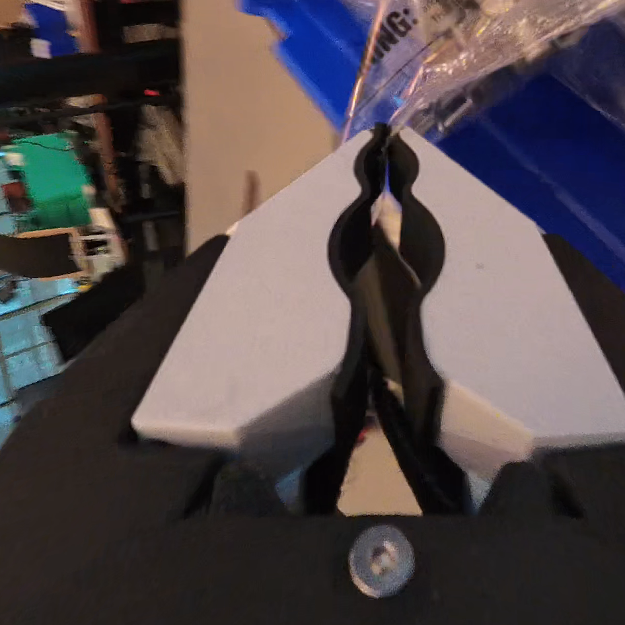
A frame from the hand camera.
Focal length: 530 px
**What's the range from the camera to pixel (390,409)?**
327 mm

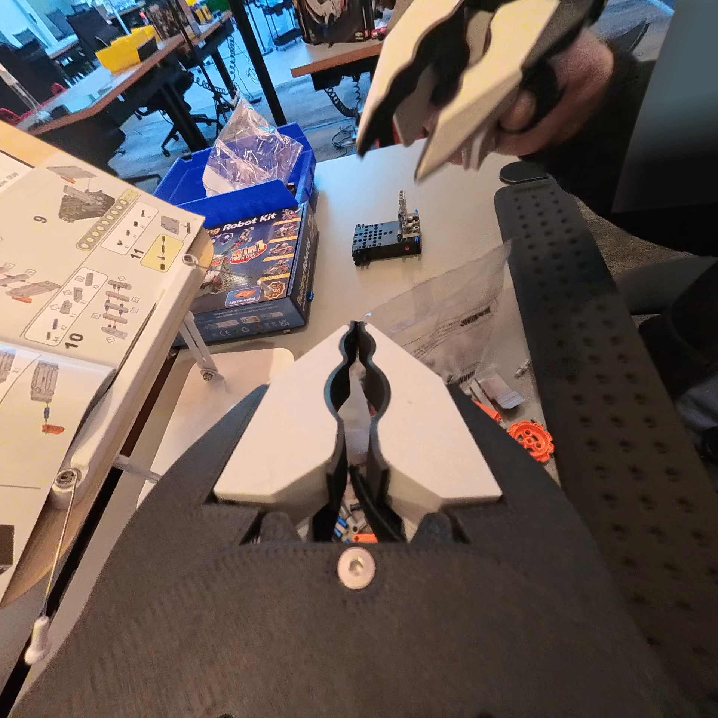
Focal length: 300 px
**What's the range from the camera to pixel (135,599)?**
49 mm

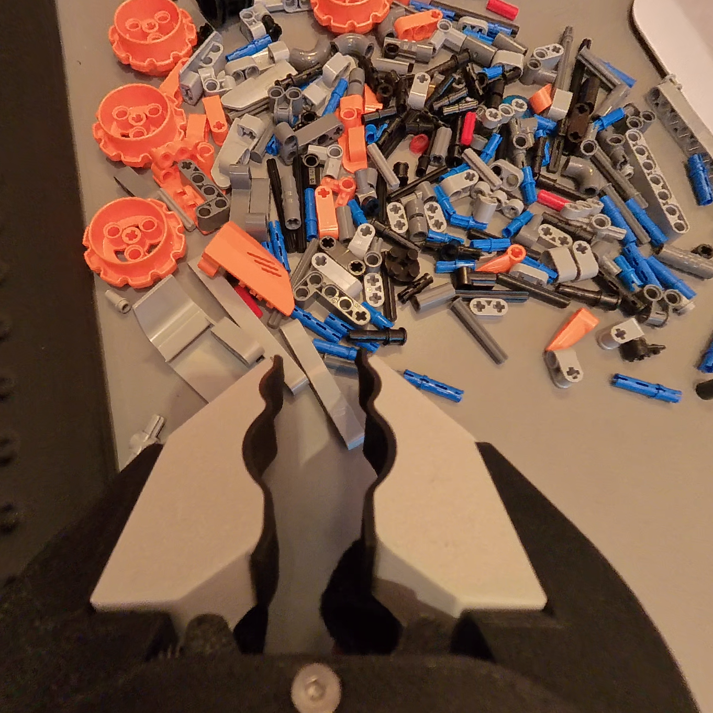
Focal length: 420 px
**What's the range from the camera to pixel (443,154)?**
202 mm

